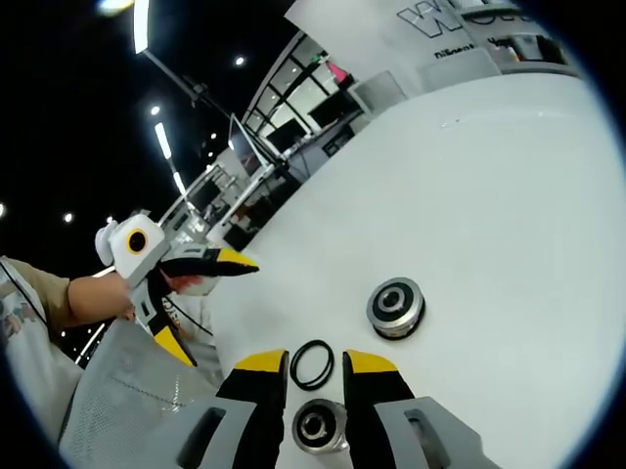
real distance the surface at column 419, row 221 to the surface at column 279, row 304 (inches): 7.8
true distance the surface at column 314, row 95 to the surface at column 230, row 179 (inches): 93.4
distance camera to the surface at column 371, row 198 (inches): 11.8
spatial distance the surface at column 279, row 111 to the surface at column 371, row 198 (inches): 158.8
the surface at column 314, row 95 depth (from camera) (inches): 107.8
